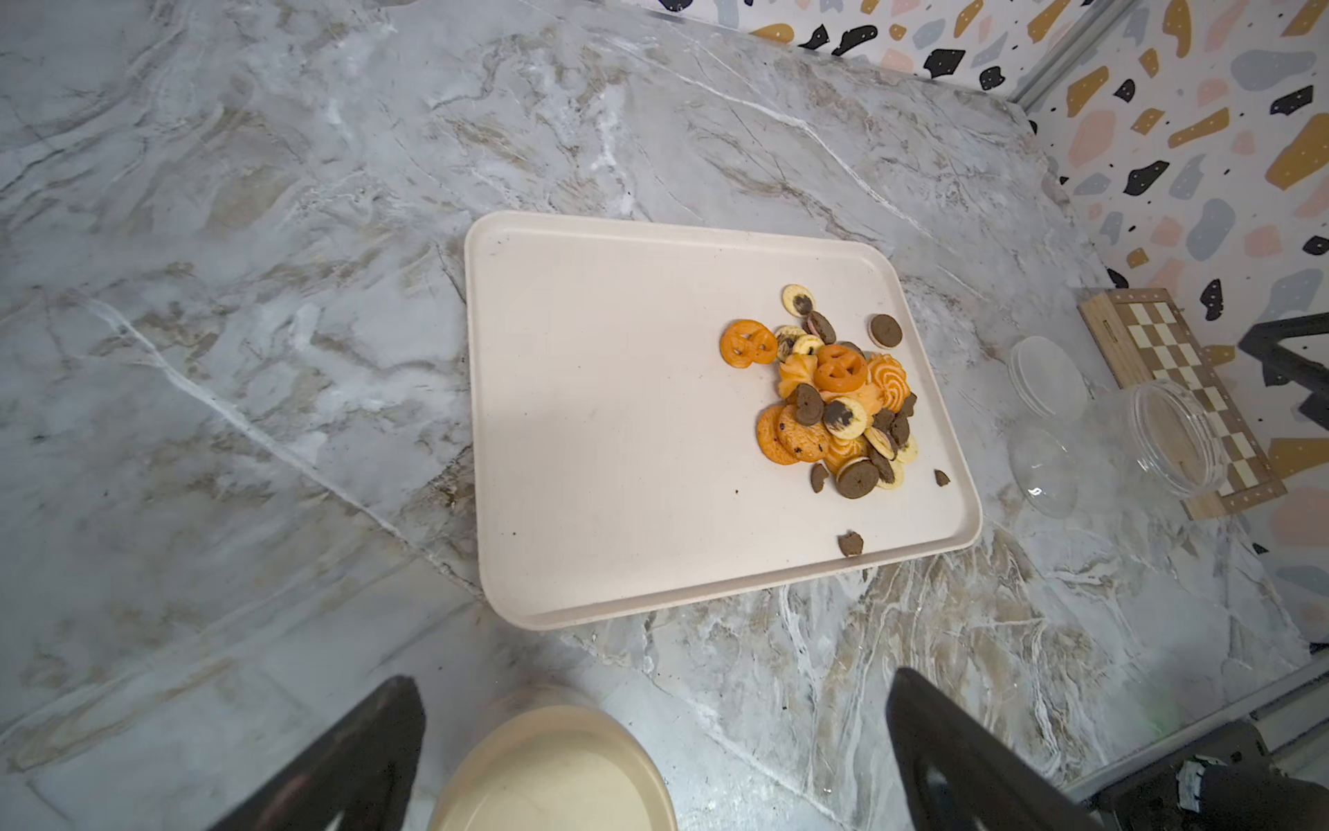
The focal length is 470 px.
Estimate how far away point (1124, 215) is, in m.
0.611
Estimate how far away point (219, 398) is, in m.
0.253
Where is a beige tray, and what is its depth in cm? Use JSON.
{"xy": [639, 509], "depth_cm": 29.9}
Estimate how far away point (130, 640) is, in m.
0.212
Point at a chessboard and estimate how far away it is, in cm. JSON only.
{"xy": [1132, 318], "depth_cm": 50.7}
